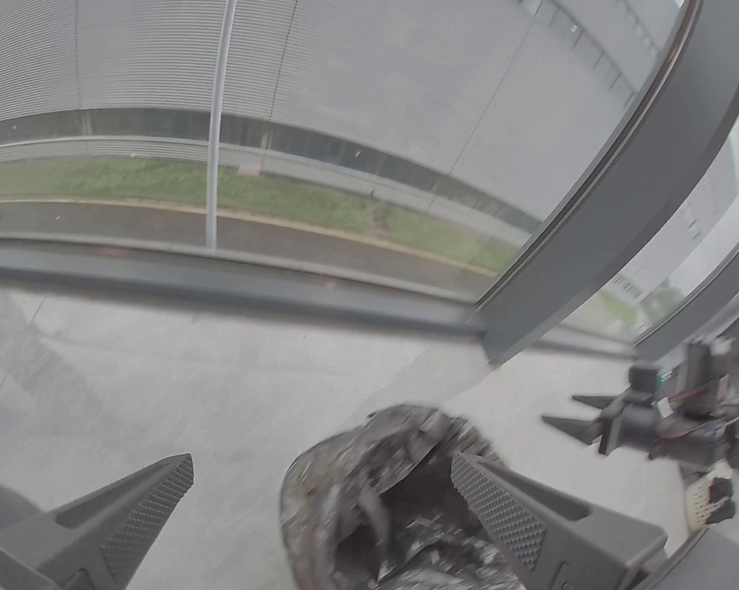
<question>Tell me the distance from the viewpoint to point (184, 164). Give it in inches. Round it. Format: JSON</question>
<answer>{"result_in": 14}</answer>
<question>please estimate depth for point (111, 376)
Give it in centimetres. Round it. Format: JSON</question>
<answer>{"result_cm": 32}</answer>
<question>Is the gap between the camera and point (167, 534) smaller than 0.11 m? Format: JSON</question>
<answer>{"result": false}</answer>
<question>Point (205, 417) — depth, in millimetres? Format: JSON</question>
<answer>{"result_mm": 356}</answer>
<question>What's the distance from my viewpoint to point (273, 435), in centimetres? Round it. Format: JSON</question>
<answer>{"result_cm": 39}</answer>
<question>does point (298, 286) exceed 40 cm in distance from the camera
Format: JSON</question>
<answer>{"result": true}</answer>
